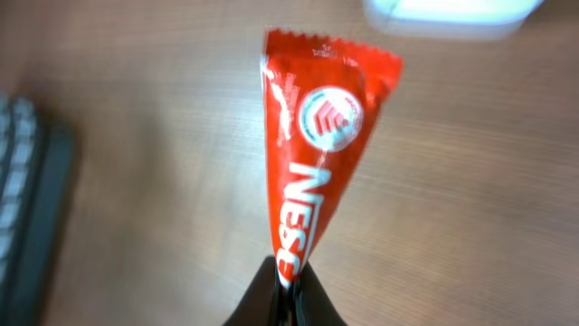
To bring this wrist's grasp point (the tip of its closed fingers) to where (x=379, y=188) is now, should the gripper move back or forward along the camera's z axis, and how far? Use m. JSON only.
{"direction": "forward", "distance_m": 0.104}

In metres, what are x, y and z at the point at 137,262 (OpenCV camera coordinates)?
(-0.150, 0.101, 0.293)

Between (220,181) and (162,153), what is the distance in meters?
0.08

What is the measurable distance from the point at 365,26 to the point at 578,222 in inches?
6.83

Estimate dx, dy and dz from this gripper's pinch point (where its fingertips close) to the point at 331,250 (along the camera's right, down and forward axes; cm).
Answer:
(3.2, 2.8, 11.4)

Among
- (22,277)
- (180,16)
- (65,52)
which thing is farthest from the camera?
(65,52)

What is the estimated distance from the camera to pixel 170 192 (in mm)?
284

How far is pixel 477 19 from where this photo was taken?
177mm

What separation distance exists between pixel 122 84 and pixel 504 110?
0.36 m

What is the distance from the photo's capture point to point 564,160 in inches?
6.20

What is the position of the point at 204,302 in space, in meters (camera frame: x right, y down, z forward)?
(-0.072, 0.122, 0.252)

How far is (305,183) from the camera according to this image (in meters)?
0.07

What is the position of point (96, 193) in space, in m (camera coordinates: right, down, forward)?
(-0.219, 0.036, 0.335)

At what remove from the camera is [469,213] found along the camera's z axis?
17.4 cm

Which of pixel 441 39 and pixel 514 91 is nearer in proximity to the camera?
pixel 514 91

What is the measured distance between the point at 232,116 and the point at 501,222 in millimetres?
210

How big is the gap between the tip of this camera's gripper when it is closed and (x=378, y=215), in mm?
119

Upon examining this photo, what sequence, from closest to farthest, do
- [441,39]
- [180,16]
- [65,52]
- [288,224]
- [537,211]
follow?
[288,224] < [537,211] < [441,39] < [180,16] < [65,52]

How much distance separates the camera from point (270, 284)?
71 mm

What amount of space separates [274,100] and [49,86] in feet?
1.60

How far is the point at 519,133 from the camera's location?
167mm

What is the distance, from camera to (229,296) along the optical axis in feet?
0.79

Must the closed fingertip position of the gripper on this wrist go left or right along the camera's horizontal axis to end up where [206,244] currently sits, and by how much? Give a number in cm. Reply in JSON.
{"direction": "left", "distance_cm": 7.0}

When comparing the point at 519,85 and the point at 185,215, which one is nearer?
the point at 519,85

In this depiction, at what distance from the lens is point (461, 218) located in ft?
0.58

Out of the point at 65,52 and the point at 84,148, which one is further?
the point at 65,52

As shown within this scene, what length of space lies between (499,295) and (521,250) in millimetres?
28
